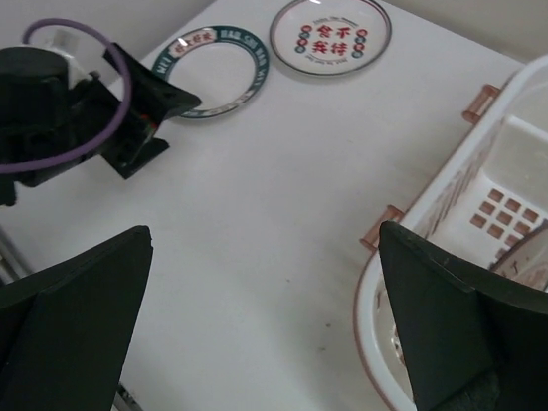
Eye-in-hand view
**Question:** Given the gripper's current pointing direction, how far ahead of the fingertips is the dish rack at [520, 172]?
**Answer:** 218 mm.

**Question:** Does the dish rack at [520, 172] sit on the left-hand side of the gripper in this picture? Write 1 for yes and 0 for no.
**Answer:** 0

